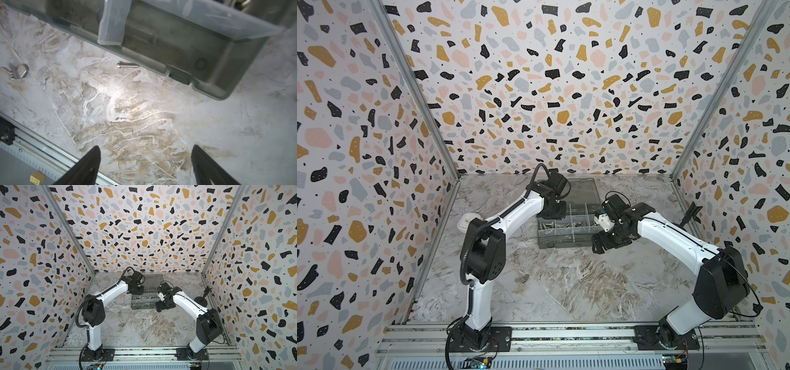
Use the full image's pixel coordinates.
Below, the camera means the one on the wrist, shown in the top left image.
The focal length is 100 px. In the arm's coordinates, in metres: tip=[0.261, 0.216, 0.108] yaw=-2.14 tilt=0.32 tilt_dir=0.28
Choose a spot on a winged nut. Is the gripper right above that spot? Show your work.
Winged nut: pixel (22, 71)
Where the gripper would land: (157, 108)
Offset right in the image ~ -0.282 m
Offset up in the image ~ 0.057 m
Image right, in the arm's axes = (cos(yaw), sin(yaw)) = (cos(-2.14), sin(-2.14)) = (-0.539, -0.842)
Image up, in the arm's axes = (-sin(yaw), cos(yaw)) = (0.842, -0.539)
Move = offset right * image right + offset up * image up = -0.282 * (-0.539, -0.842) + 0.057 * (0.842, -0.539) = (0.200, 0.207) m
New position = tip + move = (0.261, 0.216) + (0.200, 0.207) = (0.461, 0.423) m
Length of the move = sqrt(0.200**2 + 0.207**2) = 0.288 m
Lined up (within 0.02 m)? 0.288 >= 0.02, so no
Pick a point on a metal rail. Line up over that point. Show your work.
Metal rail: pixel (48, 149)
Where the gripper would land: (157, 108)
Offset right in the image ~ -0.291 m
Offset up in the image ~ -0.137 m
Image right, in the arm's axes = (cos(yaw), sin(yaw)) = (cos(-2.14), sin(-2.14)) = (-0.539, -0.842)
Image up, in the arm's axes = (-sin(yaw), cos(yaw)) = (0.842, -0.539)
Move = offset right * image right + offset up * image up = -0.291 * (-0.539, -0.842) + (-0.137) * (0.842, -0.539) = (0.041, 0.319) m
New position = tip + move = (0.261, 0.216) + (0.041, 0.319) = (0.302, 0.535) m
Length of the move = sqrt(0.041**2 + 0.319**2) = 0.322 m
Lined up to begin with (within 0.02 m)? 0.322 >= 0.02, so no
